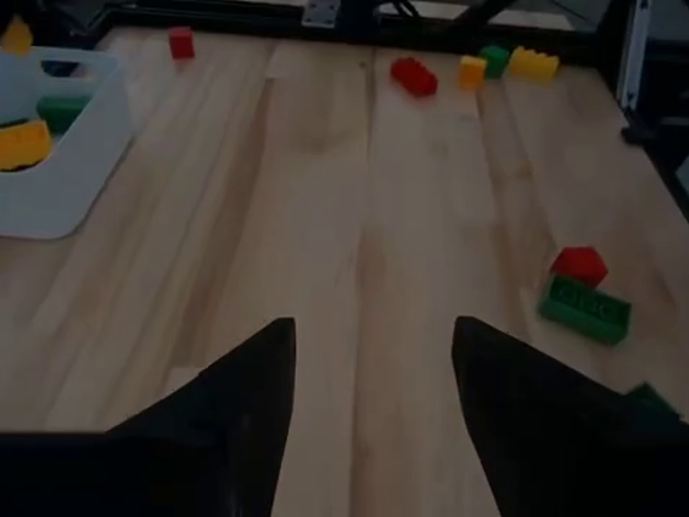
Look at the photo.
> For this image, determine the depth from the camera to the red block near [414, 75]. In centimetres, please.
60.6
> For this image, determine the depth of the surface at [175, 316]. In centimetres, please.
36.7
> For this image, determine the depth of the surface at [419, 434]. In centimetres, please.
31.9
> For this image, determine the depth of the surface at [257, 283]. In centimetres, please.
39.5
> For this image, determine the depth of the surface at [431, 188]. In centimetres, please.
49.1
